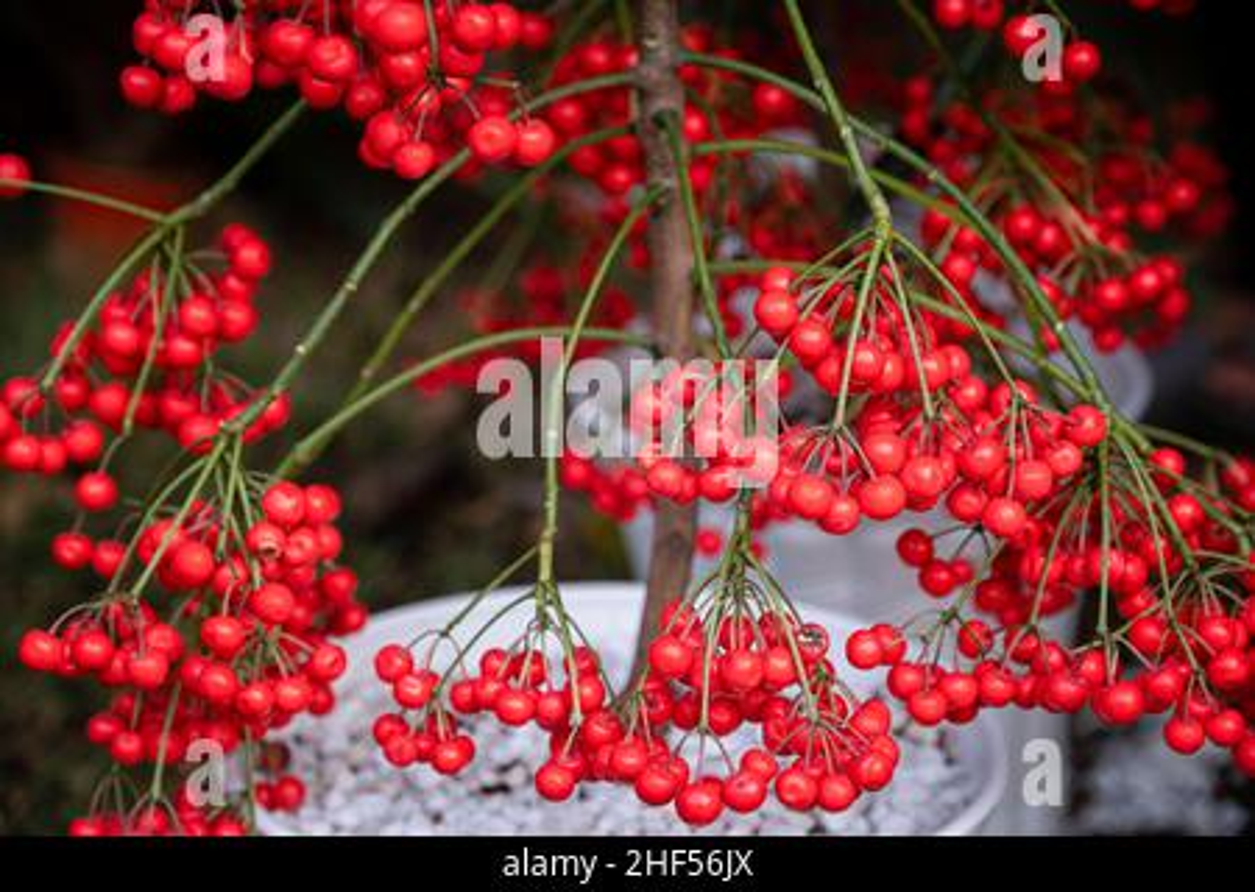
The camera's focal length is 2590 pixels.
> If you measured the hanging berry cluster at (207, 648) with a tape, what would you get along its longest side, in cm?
6.8cm
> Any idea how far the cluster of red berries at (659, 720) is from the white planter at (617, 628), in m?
0.173m
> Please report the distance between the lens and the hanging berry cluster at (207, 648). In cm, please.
46.5cm
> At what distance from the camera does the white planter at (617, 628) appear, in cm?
59.9cm
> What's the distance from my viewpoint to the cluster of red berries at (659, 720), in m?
0.426m
